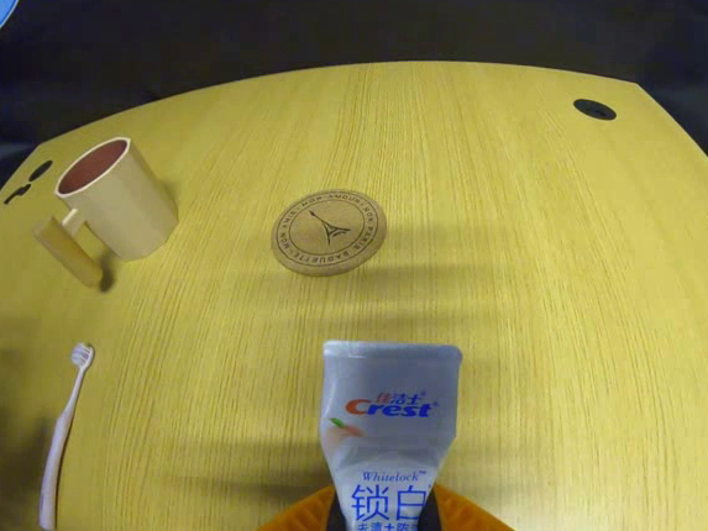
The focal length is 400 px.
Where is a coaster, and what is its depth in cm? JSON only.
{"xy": [329, 232], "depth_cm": 30.0}
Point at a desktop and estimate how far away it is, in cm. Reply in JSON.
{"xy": [576, 358], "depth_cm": 23.7}
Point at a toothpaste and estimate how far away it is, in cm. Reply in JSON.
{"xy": [388, 420], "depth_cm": 13.1}
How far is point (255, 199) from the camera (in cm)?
33.4
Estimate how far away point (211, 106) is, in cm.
44.2
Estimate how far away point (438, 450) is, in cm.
12.7
